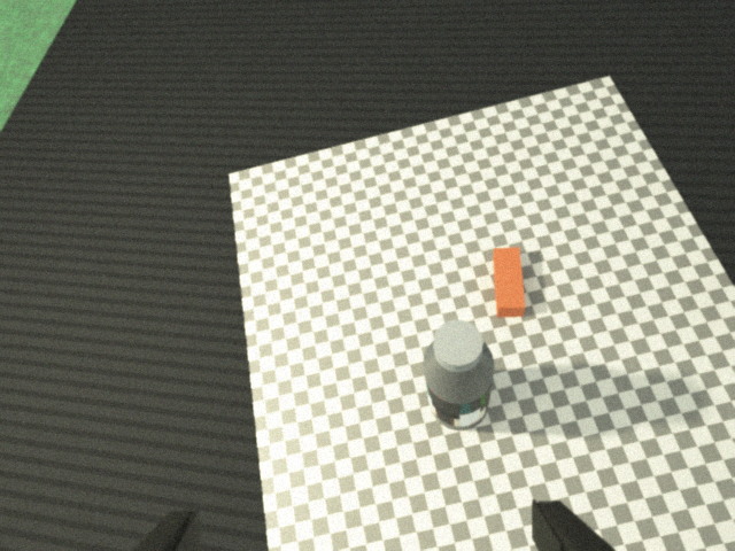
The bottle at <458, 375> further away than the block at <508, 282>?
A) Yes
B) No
B)
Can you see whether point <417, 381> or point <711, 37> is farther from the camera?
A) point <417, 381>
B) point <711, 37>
B)
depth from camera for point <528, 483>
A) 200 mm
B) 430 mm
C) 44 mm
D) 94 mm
B)
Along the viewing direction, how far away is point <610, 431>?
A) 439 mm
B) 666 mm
A)
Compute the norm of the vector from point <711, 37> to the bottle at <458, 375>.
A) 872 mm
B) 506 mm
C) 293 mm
B)
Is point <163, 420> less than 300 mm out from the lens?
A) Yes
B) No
B)
